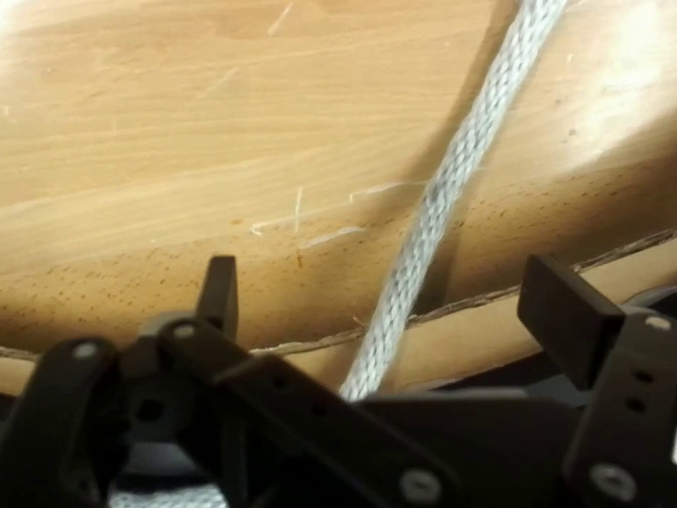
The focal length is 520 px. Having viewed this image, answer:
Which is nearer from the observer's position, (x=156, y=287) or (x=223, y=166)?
(x=223, y=166)

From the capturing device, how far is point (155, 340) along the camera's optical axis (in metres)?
0.110

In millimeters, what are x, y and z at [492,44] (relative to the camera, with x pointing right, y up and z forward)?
(78, 106, 271)

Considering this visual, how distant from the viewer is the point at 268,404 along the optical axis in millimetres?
84

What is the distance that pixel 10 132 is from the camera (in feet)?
0.888

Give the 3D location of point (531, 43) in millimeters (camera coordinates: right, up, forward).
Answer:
(95, 105, 267)

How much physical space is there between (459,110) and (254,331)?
0.598 feet

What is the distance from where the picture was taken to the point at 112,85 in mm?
265

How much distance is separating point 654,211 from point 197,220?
0.268 m

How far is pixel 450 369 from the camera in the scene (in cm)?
29.0

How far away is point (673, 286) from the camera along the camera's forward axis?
275 millimetres

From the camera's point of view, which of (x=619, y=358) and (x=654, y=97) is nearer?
(x=619, y=358)

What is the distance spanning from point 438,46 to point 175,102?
139mm

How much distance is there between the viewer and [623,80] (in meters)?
0.283

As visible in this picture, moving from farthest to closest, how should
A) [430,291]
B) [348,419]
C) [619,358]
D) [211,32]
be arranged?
[430,291], [211,32], [619,358], [348,419]

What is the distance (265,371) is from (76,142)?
24.1 centimetres

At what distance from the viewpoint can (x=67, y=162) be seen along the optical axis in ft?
0.919

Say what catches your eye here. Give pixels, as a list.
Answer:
- rope [458, 165]
